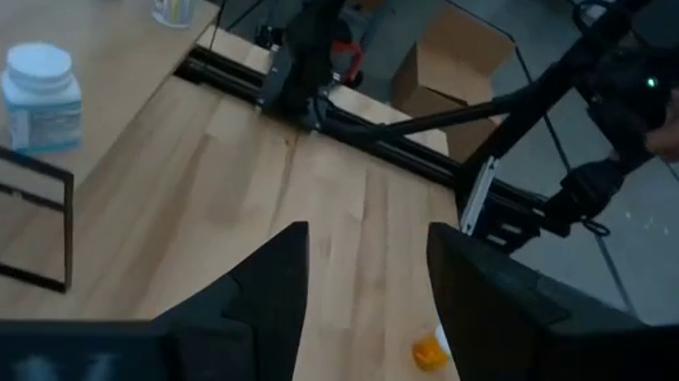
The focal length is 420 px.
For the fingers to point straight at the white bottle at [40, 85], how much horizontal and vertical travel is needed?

left: 23 centimeters and up: 1 centimeter

